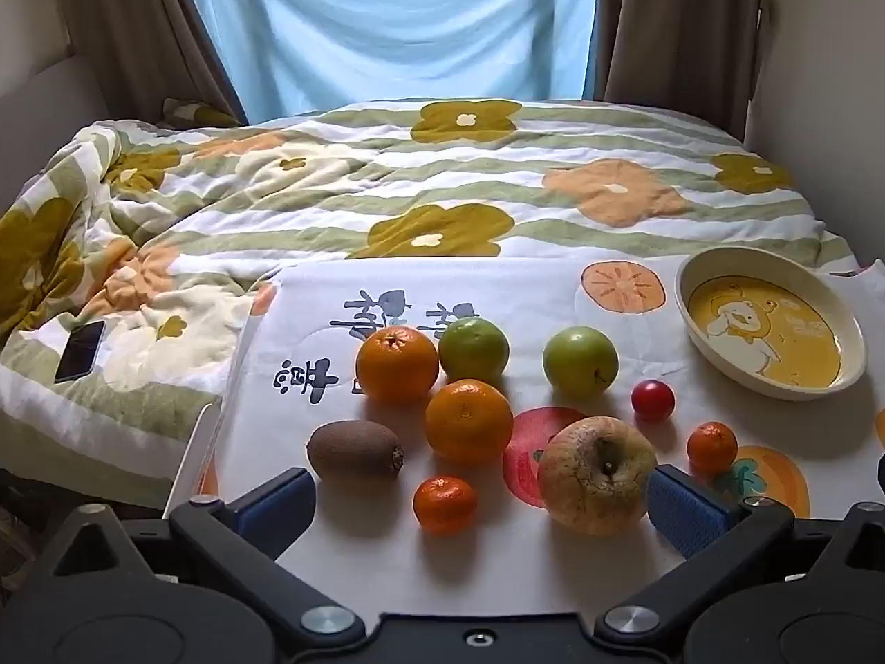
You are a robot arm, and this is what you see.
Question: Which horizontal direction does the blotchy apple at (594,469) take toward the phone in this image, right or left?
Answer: Left.

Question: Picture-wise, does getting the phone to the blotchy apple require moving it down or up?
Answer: Down.

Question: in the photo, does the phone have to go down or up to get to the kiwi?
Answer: Down.

